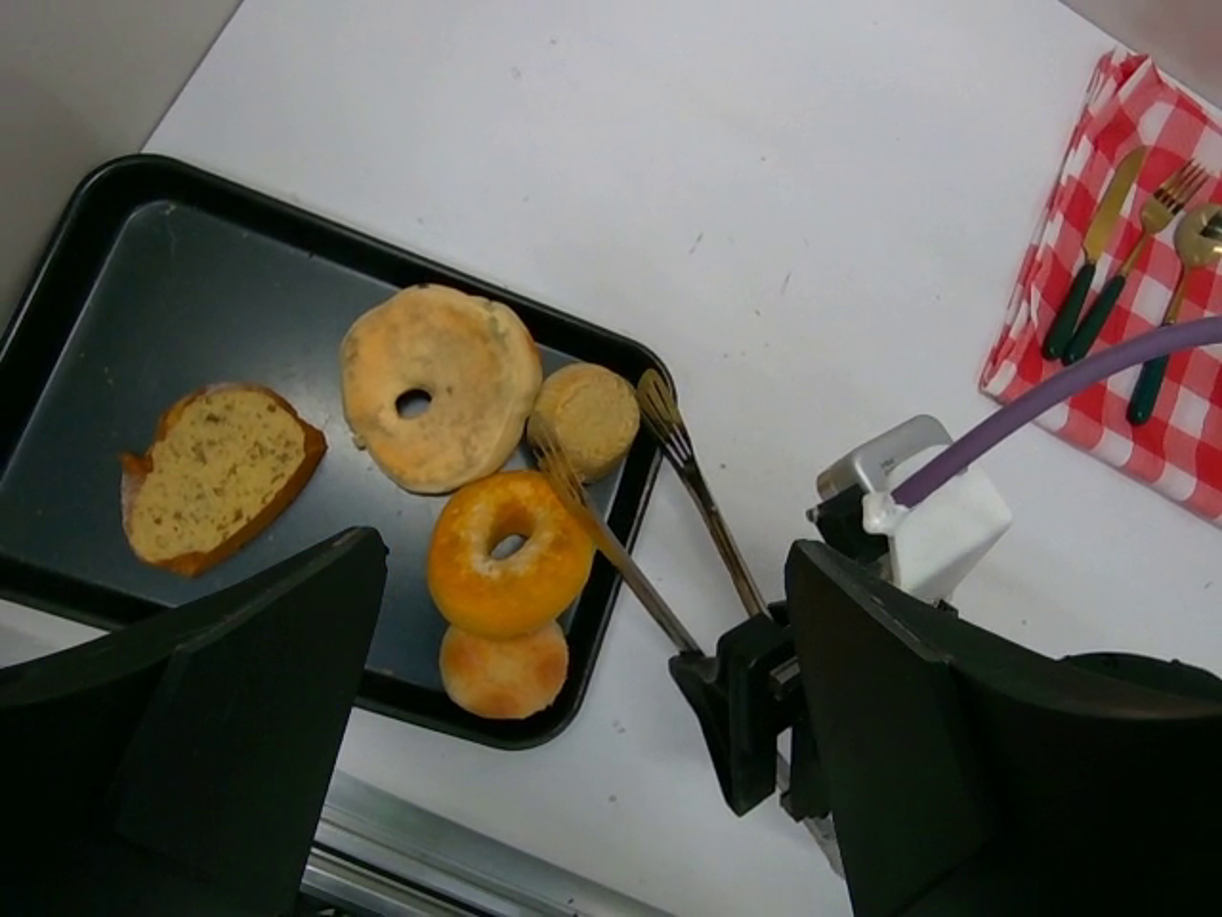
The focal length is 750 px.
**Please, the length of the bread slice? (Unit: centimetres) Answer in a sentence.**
I make the bread slice about 10.5 centimetres.

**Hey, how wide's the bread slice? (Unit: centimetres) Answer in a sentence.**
It's about 7.3 centimetres across.

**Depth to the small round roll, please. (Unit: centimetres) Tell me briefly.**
Roughly 40.6 centimetres from the viewpoint.

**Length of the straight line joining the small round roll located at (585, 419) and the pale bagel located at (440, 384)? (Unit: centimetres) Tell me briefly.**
Around 7.8 centimetres, point to point.

